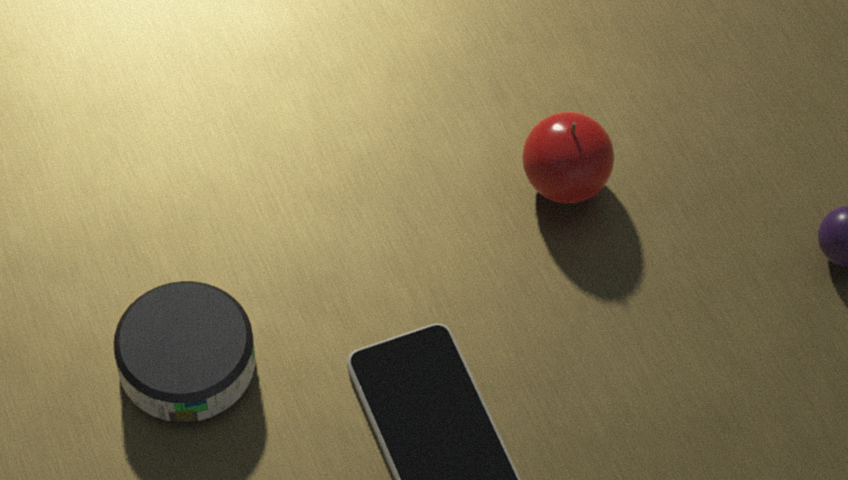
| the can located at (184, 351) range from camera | 1086mm |
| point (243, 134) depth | 1217mm |
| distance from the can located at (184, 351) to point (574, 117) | 296mm |
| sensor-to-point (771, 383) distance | 1128mm |
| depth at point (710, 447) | 1103mm |
